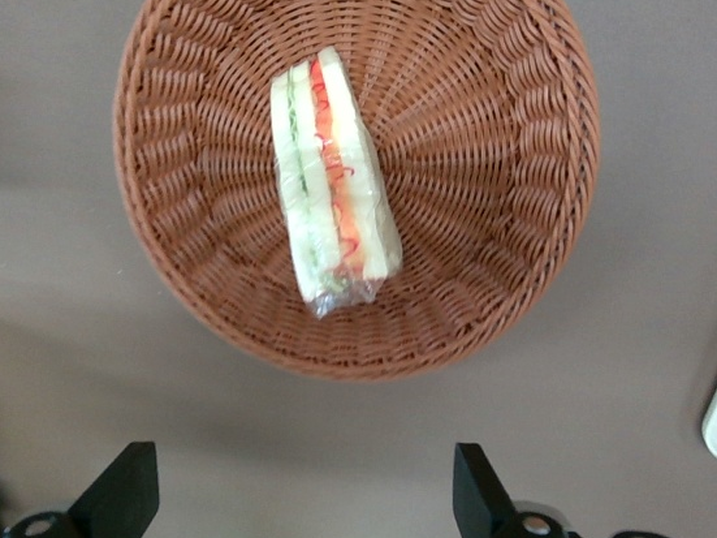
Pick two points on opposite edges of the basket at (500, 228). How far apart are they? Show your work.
Physical size ≈ 29.0 cm
Opposite edges: (119, 173), (596, 173)
Apparent size = 596 - 119 = 477 px
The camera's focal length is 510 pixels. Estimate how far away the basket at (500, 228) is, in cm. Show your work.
Distance from the camera = focal length × physical size / apparent size = 510 × 29.0 / 477 = 31.0 cm
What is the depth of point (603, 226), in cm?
35.0
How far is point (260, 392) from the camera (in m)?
0.443
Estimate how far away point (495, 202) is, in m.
0.343
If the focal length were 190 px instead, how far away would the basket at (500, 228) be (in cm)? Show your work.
Distance from the camera = focal length × physical size / apparent size = 190 × 29.0 / 477 = 11.6 cm
